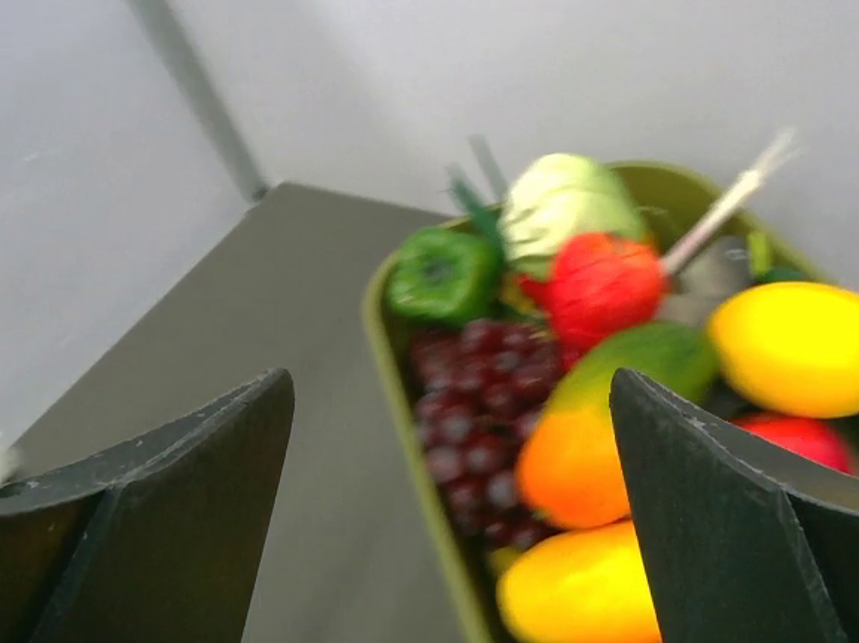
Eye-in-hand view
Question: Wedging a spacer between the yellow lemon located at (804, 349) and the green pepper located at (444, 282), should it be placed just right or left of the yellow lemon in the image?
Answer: left

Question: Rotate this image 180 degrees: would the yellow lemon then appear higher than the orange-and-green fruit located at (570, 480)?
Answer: no

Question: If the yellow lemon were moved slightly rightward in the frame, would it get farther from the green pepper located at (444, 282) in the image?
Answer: yes

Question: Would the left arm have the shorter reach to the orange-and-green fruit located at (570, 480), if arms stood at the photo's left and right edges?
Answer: no

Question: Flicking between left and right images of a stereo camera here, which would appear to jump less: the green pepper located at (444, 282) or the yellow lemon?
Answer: the green pepper

